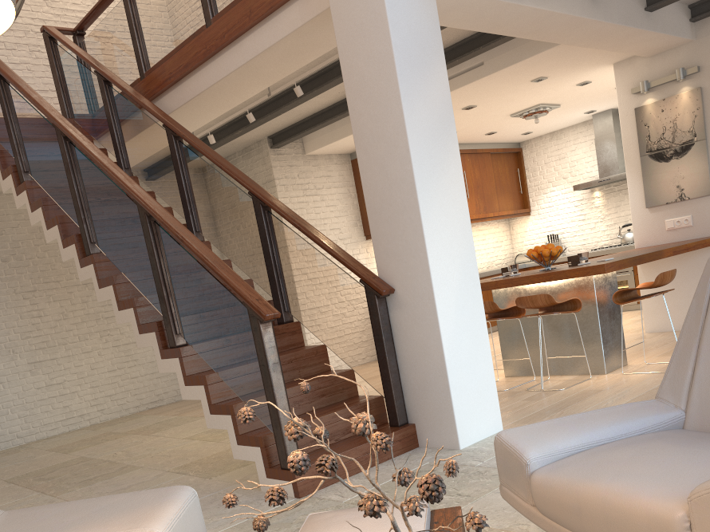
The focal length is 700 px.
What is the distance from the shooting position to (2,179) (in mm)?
6415

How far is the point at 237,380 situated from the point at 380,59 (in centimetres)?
204

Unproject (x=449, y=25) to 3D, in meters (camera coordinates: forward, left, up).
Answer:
(5.24, -0.66, 1.65)

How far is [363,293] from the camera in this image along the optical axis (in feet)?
14.9

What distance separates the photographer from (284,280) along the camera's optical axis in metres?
5.15

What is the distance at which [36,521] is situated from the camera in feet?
7.73

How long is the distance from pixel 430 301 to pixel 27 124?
3739mm

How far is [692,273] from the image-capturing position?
7165mm

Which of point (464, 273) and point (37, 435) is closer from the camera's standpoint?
point (464, 273)

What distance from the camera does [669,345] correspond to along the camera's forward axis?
6487 mm

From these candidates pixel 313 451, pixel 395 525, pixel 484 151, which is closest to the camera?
pixel 395 525

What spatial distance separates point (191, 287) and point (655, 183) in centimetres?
515

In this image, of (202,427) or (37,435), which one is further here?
(37,435)

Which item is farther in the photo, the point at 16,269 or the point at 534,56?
the point at 16,269

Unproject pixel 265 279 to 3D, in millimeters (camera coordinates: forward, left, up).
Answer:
(5323, 677, -108)

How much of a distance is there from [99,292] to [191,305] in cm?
127

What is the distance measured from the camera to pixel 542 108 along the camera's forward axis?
9064mm

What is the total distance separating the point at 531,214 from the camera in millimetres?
11676

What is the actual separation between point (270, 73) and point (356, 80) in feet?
5.58

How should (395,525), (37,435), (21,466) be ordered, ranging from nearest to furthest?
(395,525)
(21,466)
(37,435)

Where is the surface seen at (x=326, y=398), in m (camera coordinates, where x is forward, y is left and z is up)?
(4.59, 0.19, -0.88)

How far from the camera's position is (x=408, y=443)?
14.3 ft

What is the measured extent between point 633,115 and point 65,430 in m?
7.27
